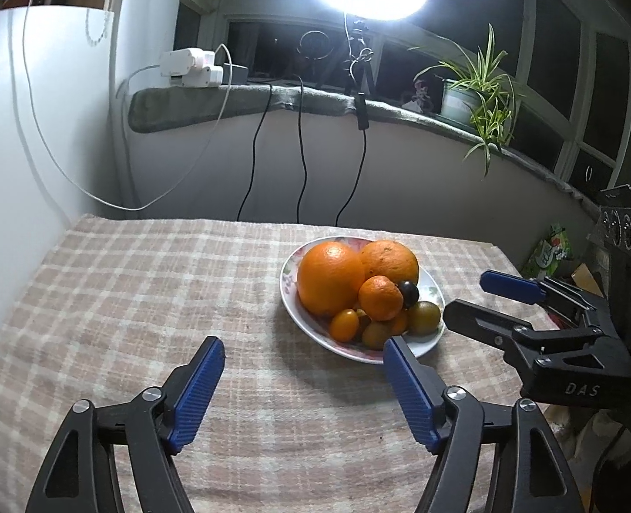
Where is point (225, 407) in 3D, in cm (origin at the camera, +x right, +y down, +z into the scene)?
(-6.9, 11.6, 17.4)

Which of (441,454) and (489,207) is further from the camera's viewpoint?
(489,207)

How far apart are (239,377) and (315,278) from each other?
0.11 m

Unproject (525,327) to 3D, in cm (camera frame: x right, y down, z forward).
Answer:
(10.7, 3.4, 10.2)

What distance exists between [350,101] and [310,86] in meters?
0.12

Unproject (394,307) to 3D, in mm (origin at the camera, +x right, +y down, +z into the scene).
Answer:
(66, 42, 216)

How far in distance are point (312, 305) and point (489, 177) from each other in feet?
1.84

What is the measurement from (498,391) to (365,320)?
0.18 meters

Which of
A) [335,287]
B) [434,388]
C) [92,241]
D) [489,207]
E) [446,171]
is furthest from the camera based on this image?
[489,207]

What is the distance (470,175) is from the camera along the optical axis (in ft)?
1.70

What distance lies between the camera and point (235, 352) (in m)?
0.22

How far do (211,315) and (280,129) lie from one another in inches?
13.57

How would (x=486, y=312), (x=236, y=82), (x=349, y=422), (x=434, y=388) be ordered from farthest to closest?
(x=236, y=82)
(x=349, y=422)
(x=486, y=312)
(x=434, y=388)

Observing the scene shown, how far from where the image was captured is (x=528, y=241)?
660mm

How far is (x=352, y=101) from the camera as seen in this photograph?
1.381ft

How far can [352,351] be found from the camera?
0.691 feet

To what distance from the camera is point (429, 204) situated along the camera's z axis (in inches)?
21.89

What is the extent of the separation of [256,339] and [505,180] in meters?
0.67

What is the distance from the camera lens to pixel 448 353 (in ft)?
0.82

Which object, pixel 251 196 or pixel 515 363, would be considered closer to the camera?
pixel 515 363

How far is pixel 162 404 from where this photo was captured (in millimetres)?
62

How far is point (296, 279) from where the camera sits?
273 millimetres

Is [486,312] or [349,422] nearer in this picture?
[486,312]
